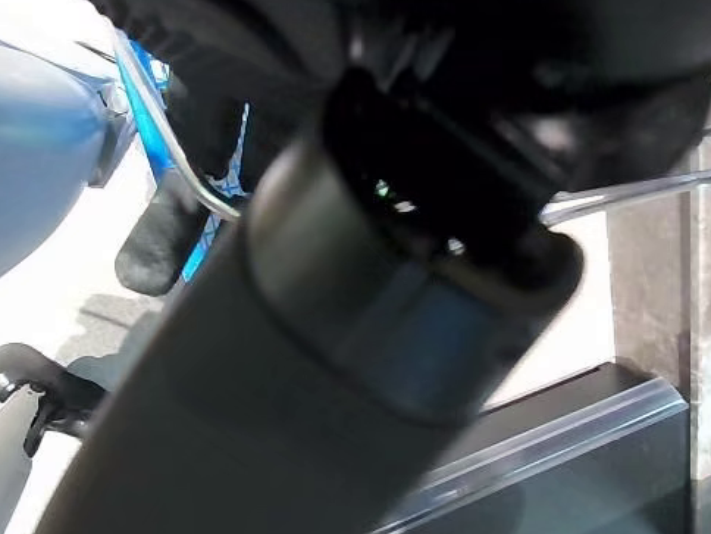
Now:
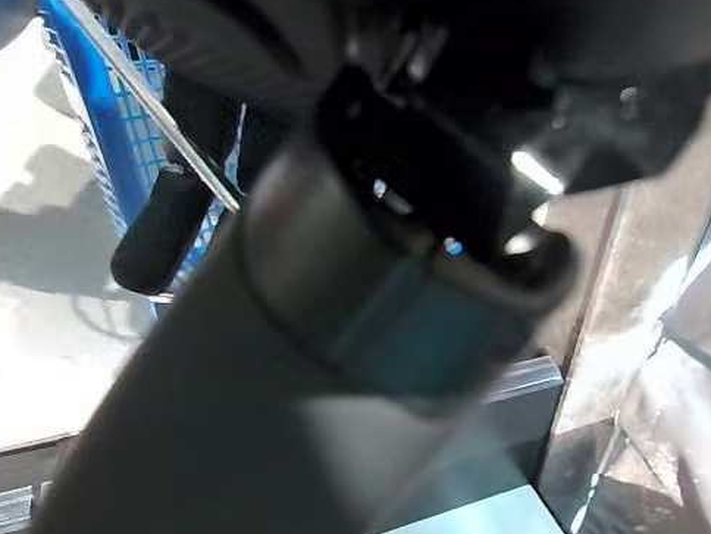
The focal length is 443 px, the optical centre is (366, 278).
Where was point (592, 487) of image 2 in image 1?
out of view
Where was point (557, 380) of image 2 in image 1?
[679, 405]
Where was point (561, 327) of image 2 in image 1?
[663, 338]
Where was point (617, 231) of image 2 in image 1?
[698, 201]
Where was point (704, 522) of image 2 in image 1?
out of view
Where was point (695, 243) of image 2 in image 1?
out of view
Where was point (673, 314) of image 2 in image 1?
out of view
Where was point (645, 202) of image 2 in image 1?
out of view
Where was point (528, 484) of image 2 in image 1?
out of view
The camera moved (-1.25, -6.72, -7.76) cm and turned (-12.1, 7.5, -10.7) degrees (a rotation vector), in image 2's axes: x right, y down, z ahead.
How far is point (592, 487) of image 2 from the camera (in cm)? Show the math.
In image 1: out of view, so can't triangulate
Depth by eye: about 97.6 cm
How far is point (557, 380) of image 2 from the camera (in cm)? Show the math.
In image 1: (679, 405)
Lens distortion: small
Corrected for the turn = (679, 405) rotated by (12.1, -7.5, 10.7) degrees = (571, 347)
Disparity in y = 347 - 380 = -33 px
Pixels from centre = 347 - 278 = 69 px
Depth = (focal length * move down - pixels from centre * move ahead) / disparity = (443 * (-6.72) - 69 * (-7.76)) / (-33) = (-2976.96 - (-535.44)) / (-33) = -2441.52 / (-33) = 74.0 cm
